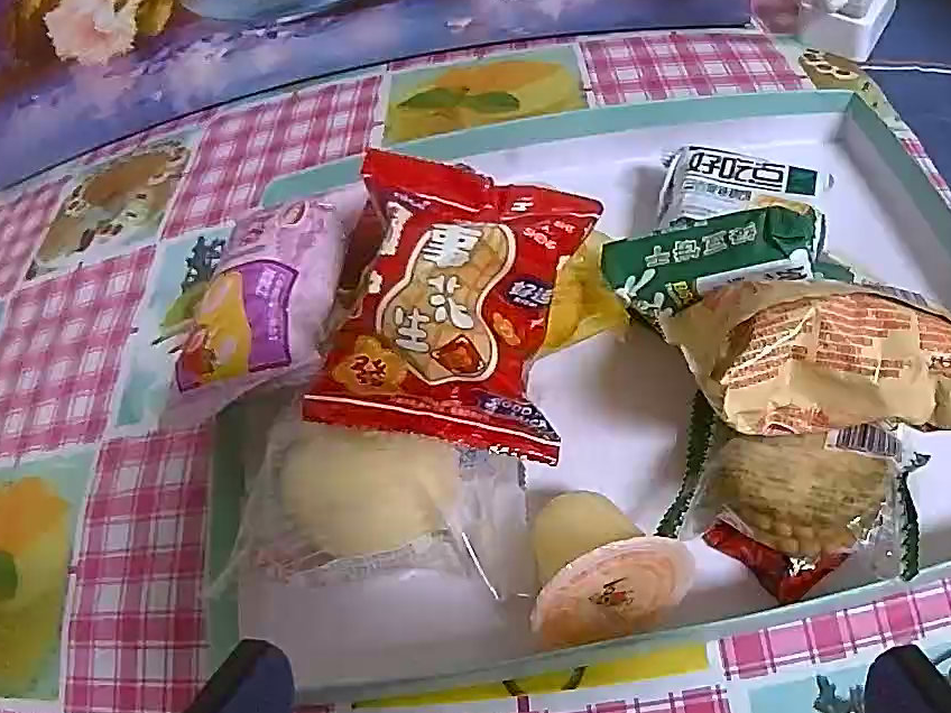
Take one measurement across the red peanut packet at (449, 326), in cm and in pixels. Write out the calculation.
Physical size ≈ 7.7 cm
Edges: (430, 435), (477, 172)
Size in the image = √((477 - 430)² + (435 - 172)²) = 267 px
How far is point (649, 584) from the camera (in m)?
0.186
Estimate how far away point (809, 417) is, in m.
0.184
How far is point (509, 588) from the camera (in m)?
0.211
